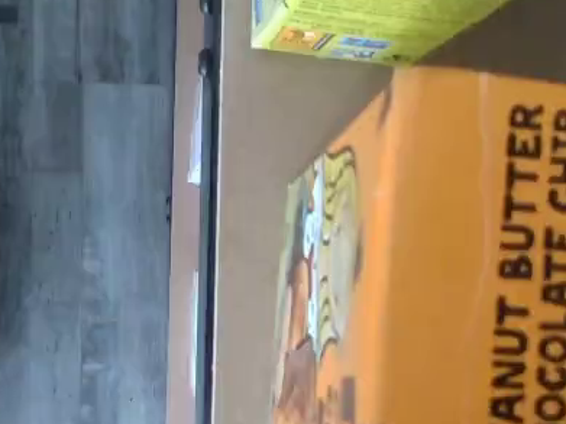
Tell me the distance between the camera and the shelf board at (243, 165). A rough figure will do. approximately 26 cm
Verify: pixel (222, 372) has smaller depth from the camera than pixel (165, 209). yes
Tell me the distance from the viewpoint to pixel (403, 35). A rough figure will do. approximately 24 cm
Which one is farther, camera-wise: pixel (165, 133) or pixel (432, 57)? pixel (165, 133)
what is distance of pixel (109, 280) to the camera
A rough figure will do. approximately 97 cm
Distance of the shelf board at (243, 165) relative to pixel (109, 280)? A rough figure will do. approximately 73 cm
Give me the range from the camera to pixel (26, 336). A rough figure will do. approximately 95 cm
